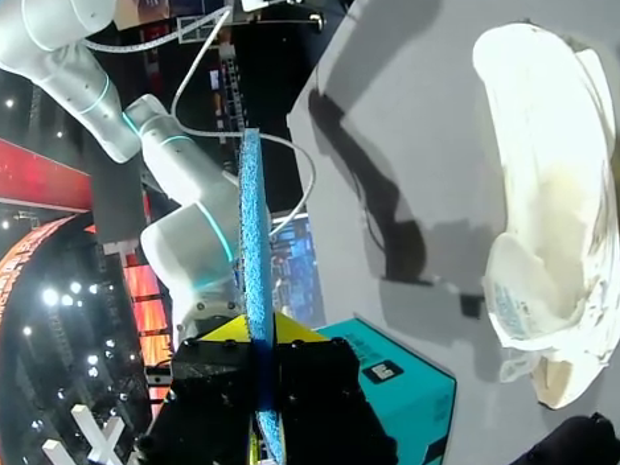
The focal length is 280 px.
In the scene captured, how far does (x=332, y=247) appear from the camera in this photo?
29.99 inches

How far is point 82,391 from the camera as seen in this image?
3247 mm

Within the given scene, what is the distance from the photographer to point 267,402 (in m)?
0.086

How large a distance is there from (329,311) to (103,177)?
205.1cm

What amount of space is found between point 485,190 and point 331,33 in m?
2.106

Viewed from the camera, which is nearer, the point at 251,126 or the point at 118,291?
the point at 251,126

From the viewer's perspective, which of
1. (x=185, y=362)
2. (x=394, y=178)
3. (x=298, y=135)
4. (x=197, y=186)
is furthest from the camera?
(x=298, y=135)

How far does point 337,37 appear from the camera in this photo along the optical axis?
0.445 meters

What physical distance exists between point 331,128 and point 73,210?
5.069 m

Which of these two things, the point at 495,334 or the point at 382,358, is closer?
the point at 495,334

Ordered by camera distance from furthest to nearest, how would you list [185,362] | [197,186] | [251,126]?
[251,126], [197,186], [185,362]

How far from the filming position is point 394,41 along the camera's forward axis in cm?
31.1

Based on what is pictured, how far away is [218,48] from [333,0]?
1163 mm

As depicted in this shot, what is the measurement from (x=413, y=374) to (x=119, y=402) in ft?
21.695

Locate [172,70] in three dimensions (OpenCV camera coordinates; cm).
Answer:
(-122.6, -147.5, 201.5)

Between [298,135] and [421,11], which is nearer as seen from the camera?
[421,11]

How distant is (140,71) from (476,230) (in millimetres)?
3268

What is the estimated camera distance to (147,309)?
16.337ft

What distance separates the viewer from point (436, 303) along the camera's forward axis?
371 millimetres

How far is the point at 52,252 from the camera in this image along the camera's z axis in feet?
10.702

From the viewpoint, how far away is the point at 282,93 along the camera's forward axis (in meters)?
2.266

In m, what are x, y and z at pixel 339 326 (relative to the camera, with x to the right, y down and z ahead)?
(0.072, 0.224, 0.638)

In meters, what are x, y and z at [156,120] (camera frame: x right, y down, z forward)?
(-0.309, -0.226, 0.475)
